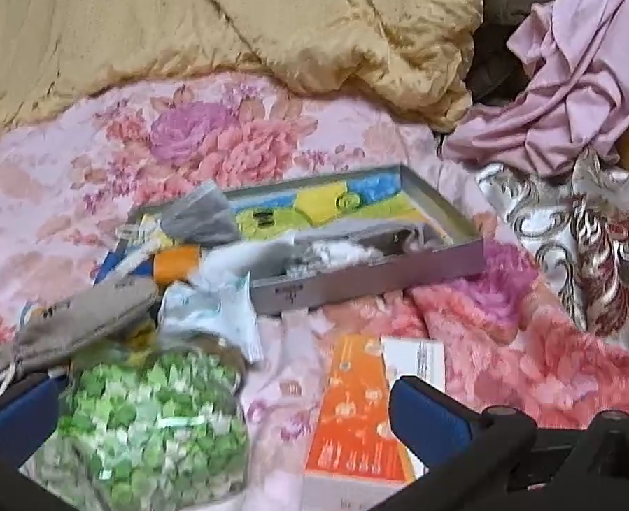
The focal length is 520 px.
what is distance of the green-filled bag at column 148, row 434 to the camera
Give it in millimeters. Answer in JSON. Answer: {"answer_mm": 287}
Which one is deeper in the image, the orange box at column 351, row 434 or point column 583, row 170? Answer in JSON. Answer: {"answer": "point column 583, row 170"}
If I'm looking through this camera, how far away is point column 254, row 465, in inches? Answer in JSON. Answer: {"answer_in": 12.4}
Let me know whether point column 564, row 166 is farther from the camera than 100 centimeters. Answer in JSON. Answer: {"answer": false}
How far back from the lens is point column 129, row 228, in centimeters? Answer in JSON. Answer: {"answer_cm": 59.5}
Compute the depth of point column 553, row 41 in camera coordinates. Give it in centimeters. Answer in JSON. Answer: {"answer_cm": 59.3}
